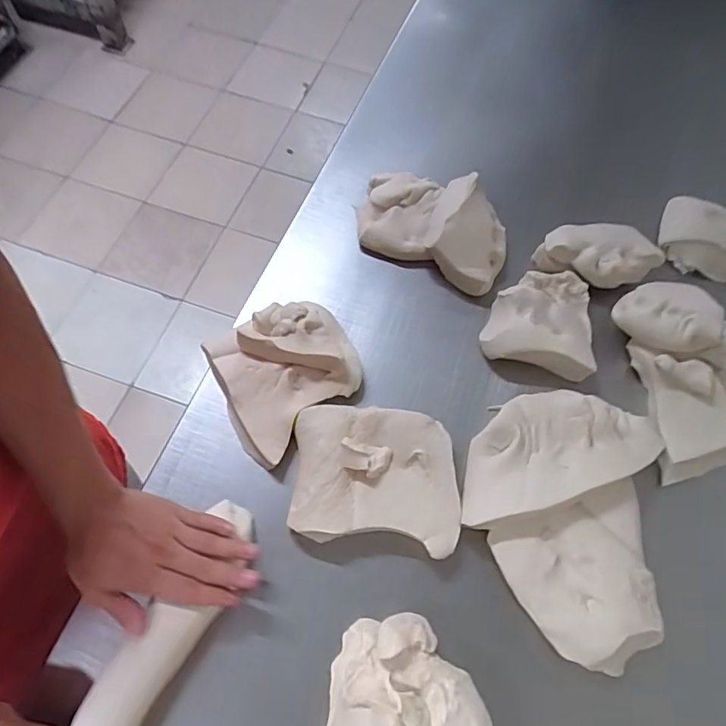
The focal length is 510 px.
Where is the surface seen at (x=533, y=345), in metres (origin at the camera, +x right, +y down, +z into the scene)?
(0.182, -0.019, 0.548)

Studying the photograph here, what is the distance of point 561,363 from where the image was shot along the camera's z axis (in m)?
0.548

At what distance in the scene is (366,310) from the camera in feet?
2.049

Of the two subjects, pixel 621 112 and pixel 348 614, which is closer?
pixel 348 614

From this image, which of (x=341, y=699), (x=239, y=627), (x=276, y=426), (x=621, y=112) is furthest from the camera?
(x=621, y=112)

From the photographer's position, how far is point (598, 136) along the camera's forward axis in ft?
3.738

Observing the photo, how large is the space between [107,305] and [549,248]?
4.782 ft

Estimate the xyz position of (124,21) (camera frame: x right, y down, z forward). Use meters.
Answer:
(-0.985, -1.411, 2.128)

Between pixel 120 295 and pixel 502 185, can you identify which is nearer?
pixel 502 185

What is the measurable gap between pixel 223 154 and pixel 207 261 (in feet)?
1.684

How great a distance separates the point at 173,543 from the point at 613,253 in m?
0.548

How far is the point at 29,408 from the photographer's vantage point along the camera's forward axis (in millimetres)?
406

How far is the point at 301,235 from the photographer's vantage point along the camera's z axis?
2.163 ft

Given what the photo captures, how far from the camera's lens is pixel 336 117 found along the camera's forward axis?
1.991 m

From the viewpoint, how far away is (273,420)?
0.524 metres

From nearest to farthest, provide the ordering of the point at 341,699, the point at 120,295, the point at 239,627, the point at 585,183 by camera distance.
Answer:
the point at 341,699 → the point at 239,627 → the point at 585,183 → the point at 120,295

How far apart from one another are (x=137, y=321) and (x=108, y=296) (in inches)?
5.20

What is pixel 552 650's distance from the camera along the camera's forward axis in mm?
447

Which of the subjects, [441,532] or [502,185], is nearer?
[441,532]

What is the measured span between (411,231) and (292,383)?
234 mm

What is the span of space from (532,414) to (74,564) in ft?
1.460

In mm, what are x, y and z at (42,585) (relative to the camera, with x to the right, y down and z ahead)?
(-322, 223, 516)

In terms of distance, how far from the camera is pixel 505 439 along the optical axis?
50.4 centimetres
